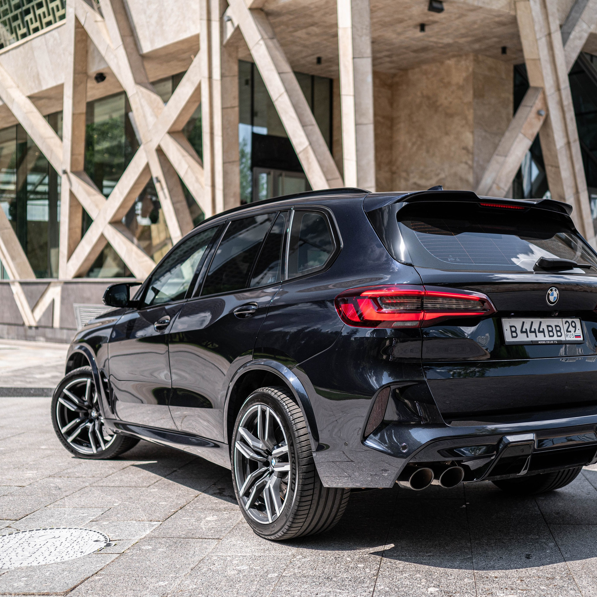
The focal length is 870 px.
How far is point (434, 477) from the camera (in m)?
3.651
